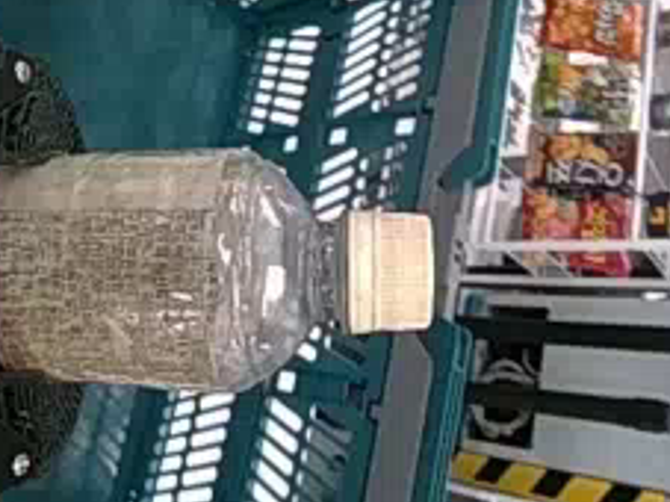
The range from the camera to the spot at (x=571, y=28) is one hundred forty-nine centimetres.
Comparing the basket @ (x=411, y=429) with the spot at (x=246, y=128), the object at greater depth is the spot at (x=246, y=128).
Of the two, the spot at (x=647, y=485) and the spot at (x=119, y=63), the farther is the spot at (x=647, y=485).
